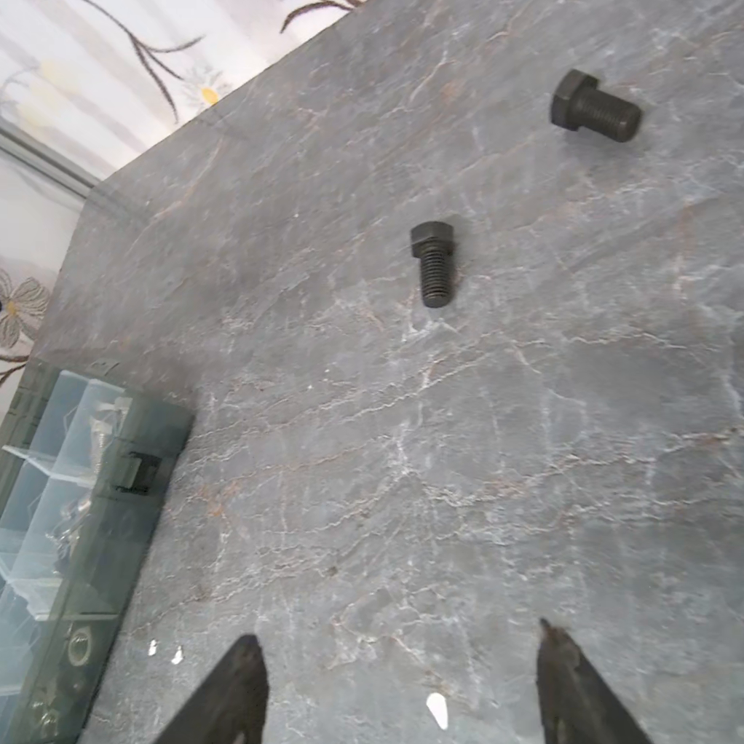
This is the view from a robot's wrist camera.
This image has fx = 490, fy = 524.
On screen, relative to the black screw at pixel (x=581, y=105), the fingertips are lower.
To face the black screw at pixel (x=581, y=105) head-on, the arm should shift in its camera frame up.
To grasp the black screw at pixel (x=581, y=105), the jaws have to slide right.
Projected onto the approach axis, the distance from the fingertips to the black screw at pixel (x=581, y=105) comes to 8.2 inches.
